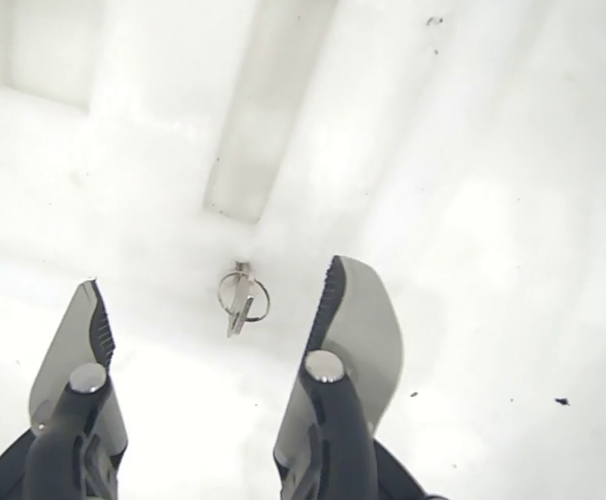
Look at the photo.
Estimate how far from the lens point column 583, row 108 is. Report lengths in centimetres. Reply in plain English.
The range from the camera to point column 583, row 108 is 16.3 cm.
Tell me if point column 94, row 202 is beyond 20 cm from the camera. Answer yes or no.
no
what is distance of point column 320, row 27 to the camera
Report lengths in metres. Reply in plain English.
The camera is separated from point column 320, row 27 by 0.124 m.
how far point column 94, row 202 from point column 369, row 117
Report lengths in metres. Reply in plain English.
A string stretched from point column 94, row 202 to point column 369, row 117 would measure 0.106 m.
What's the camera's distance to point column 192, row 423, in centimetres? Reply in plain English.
The distance between the lens and point column 192, row 423 is 21.8 cm.
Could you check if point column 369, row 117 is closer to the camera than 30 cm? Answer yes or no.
yes
